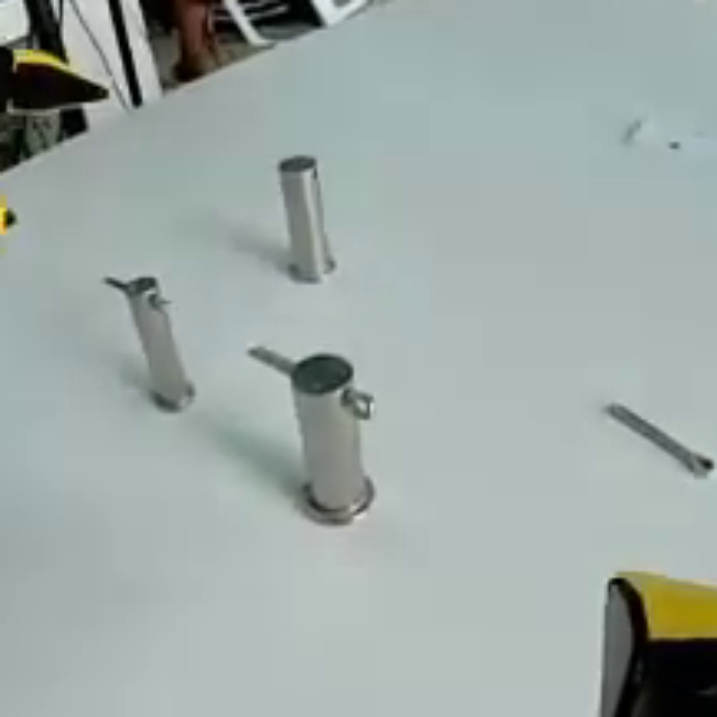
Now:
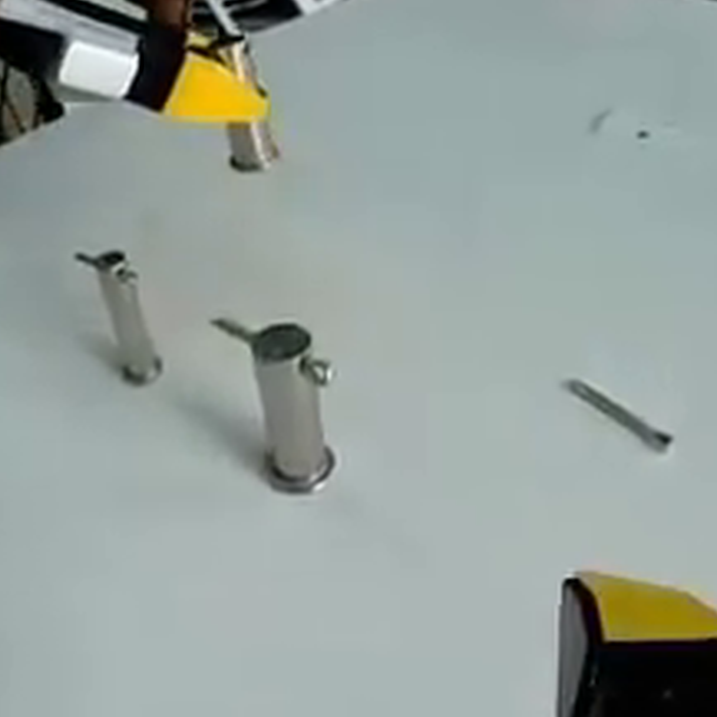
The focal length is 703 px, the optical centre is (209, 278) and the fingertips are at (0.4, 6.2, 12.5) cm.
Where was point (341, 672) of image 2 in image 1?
[380, 709]
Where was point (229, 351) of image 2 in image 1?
[267, 381]
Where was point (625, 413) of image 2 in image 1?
[666, 437]
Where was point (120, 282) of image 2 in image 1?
[152, 308]
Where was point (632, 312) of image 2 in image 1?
[667, 332]
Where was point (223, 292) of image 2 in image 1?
[257, 318]
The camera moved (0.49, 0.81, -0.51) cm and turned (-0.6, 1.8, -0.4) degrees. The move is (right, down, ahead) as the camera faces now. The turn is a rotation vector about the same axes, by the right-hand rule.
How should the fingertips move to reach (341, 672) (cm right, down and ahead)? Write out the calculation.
Match in image 1: (380, 709)
Lens distortion: too large to triangulate
Depth by eye ~ 18.6 cm
Right of the camera ~ 4.0 cm
Down from the camera ~ 11.9 cm
Offset = (right, down, depth) - fingertips = (4.0, 11.9, 18.6) - (0.4, 6.2, 12.5) = (3.6, 5.7, 6.1) cm
Between the fingers? no
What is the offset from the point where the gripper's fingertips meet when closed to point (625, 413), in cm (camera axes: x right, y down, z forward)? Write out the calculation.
Match in image 1: (666, 437)
Lens distortion: too large to triangulate
Depth by eye ~ 24.3 cm
Right of the camera ~ 16.7 cm
Down from the camera ~ 5.4 cm
Offset = (right, down, depth) - fingertips = (16.7, 5.4, 24.3) - (0.4, 6.2, 12.5) = (16.3, -0.8, 11.8) cm
Between the fingers? no
